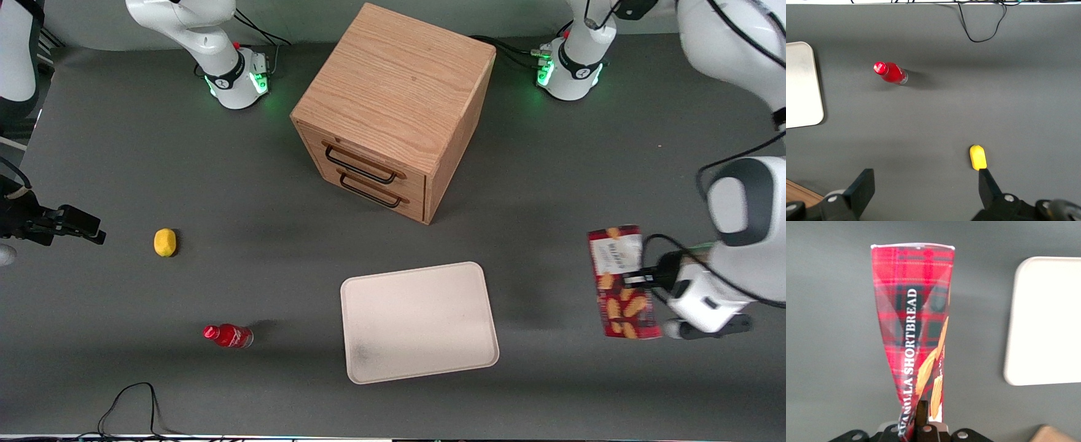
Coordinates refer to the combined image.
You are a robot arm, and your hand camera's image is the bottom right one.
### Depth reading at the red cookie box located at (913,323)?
0.097m

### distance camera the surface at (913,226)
0.383m

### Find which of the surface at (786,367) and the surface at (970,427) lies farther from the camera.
the surface at (970,427)

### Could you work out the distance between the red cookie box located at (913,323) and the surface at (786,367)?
0.417m

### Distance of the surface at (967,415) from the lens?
0.488m

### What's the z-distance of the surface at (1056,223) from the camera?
0.417m

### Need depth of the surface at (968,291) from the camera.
0.423m

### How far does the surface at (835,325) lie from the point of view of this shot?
0.402m

